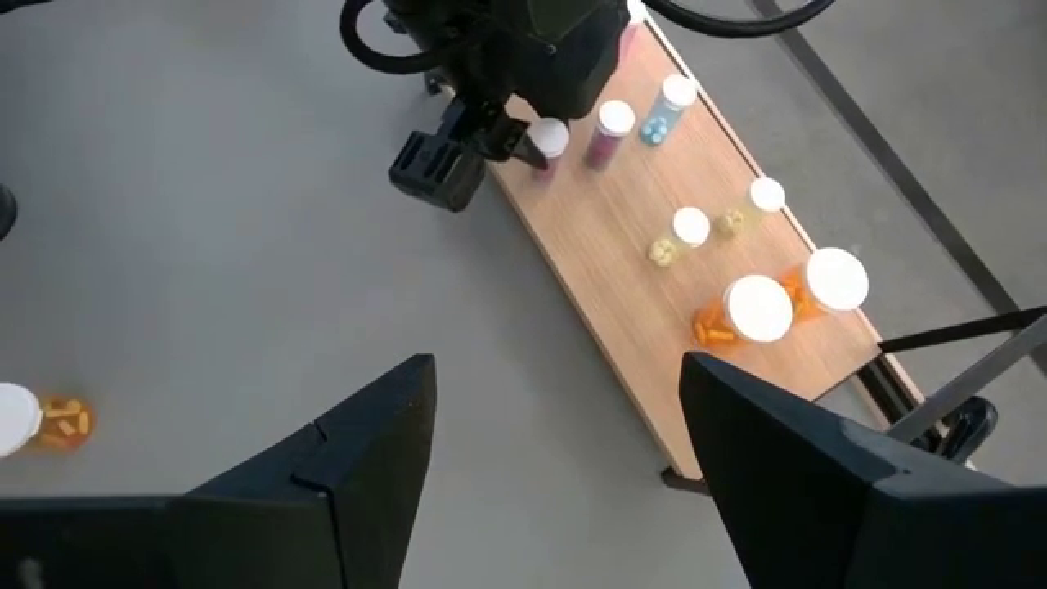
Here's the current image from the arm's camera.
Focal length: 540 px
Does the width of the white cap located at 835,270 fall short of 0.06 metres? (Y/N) Y
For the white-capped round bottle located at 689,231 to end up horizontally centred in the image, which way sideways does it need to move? Left
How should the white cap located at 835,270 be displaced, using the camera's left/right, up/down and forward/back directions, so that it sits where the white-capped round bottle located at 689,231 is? 0.099 metres left, 0.027 metres up, 0.002 metres forward
